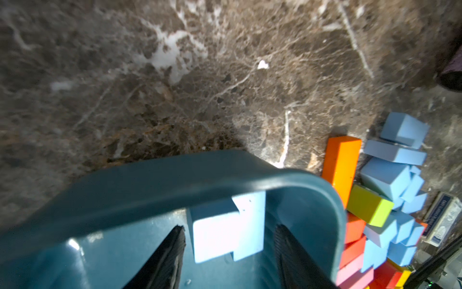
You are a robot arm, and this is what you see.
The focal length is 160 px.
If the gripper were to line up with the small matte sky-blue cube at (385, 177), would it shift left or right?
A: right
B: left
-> A: right
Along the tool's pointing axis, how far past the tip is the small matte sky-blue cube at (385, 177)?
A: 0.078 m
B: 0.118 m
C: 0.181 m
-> A: 0.078 m
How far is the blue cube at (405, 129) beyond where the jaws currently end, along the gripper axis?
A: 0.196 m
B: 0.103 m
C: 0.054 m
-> B: 0.103 m
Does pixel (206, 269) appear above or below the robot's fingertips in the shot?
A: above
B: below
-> B: below
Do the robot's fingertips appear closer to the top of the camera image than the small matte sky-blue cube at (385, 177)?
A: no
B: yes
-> A: no
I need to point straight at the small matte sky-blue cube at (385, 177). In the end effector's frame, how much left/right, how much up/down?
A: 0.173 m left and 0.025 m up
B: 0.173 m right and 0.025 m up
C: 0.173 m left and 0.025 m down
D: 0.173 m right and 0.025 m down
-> D: 0.173 m right and 0.025 m down
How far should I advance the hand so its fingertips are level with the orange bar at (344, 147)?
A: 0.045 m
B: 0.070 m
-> B: 0.070 m
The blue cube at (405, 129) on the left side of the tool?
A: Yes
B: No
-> B: No
